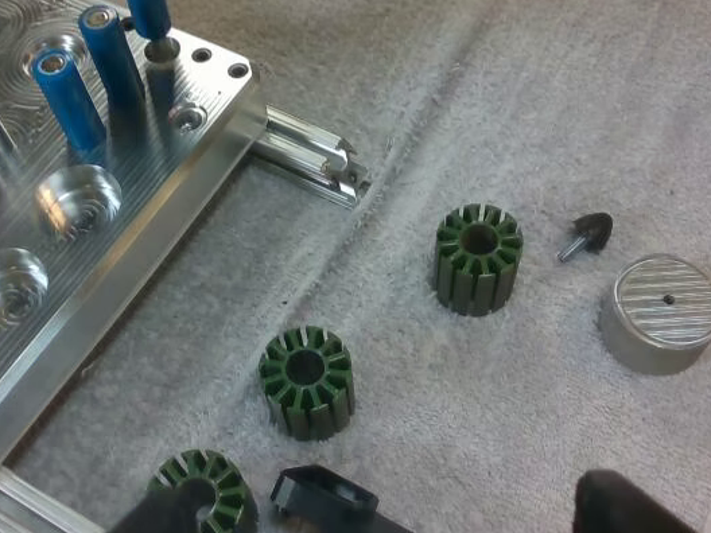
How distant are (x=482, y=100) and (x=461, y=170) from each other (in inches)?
1.92

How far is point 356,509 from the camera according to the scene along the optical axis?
30.6cm

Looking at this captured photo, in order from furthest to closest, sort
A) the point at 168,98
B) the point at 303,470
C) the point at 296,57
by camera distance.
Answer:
1. the point at 296,57
2. the point at 168,98
3. the point at 303,470

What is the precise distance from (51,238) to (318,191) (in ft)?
0.433

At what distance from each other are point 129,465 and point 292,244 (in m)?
0.129

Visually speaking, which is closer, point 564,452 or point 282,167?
point 564,452

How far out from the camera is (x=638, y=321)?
353 mm

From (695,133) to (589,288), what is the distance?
113mm

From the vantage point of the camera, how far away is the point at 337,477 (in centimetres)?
32.1

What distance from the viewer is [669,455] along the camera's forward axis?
1.146 ft

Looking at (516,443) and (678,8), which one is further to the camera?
(678,8)

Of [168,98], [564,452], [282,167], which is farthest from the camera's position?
[282,167]

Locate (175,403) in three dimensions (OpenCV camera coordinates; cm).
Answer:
(-8.1, 6.1, 36.6)

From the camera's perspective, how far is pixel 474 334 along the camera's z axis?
1.246ft

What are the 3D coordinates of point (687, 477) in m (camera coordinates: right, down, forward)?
(0.139, 0.088, 0.344)

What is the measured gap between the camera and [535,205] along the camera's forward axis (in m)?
0.414

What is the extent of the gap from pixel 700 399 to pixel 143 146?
0.271m

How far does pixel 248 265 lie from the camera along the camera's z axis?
0.400m

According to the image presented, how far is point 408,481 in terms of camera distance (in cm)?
34.5

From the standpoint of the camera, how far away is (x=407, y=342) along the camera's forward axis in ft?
1.238

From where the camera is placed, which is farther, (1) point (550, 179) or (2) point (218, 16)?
(2) point (218, 16)

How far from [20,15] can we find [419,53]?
0.690 feet

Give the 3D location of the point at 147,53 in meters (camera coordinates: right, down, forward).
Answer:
(-0.100, -0.102, 0.398)
